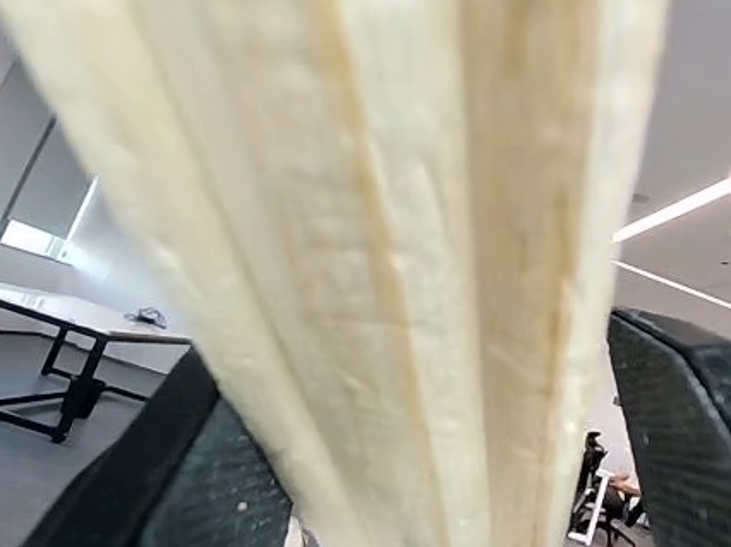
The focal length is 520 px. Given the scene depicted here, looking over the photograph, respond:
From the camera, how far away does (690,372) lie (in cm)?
6.0

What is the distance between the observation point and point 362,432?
0.217 feet

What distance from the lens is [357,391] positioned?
0.06 metres

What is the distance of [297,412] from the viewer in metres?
0.07

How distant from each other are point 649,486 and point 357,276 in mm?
55

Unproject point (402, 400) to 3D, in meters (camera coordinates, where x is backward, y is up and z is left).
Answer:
(-0.061, -0.015, -0.004)

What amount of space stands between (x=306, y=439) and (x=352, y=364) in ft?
0.06

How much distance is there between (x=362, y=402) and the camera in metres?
0.06

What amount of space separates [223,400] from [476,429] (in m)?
0.03

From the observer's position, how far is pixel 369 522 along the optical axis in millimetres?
80

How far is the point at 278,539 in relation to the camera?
7.7 centimetres

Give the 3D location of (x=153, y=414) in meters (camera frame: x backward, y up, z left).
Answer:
(-0.066, -0.017, 0.025)

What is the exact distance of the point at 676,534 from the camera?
6.1 centimetres

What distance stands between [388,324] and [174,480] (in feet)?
0.09

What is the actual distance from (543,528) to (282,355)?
0.168 feet

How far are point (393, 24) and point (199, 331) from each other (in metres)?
0.04

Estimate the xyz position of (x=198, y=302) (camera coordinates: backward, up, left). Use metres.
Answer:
(-0.065, -0.003, 0.019)

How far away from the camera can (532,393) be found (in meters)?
0.06
